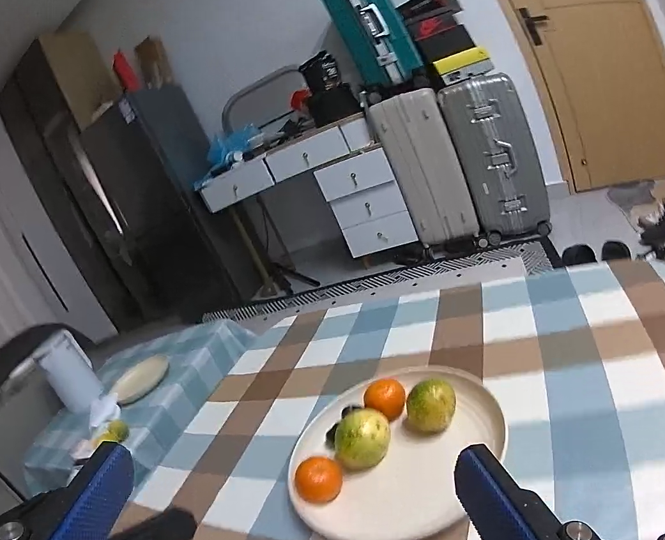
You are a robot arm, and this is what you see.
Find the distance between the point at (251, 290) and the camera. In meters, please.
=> 2.382 m
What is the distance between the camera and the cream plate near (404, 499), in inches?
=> 10.9 in
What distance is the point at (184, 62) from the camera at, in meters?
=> 2.234 m
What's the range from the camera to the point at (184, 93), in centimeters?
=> 230.9 cm
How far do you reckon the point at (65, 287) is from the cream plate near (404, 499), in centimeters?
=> 348.9 cm
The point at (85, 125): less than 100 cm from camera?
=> Nope
